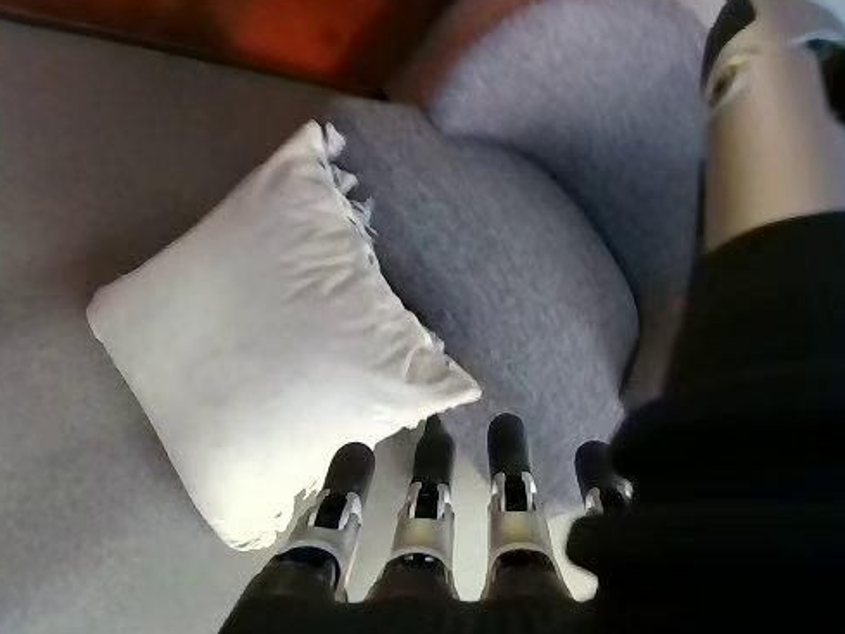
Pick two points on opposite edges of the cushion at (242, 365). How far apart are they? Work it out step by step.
Real span ~ 32.5 cm
Opposite edges: (155, 428), (378, 270)
Apparent span = sqrt((378 - 155)**2 + (428 - 270)**2) = 273 px
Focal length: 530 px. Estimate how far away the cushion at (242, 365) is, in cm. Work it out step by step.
Depth = focal length * real span / apparent span = 530 * 32.5 / 273 = 63.1 cm
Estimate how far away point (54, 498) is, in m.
0.59
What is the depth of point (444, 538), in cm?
11.3
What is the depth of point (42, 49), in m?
0.88
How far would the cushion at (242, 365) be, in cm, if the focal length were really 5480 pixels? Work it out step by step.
Depth = focal length * real span / apparent span = 5480 * 32.5 / 273 = 652.4 cm
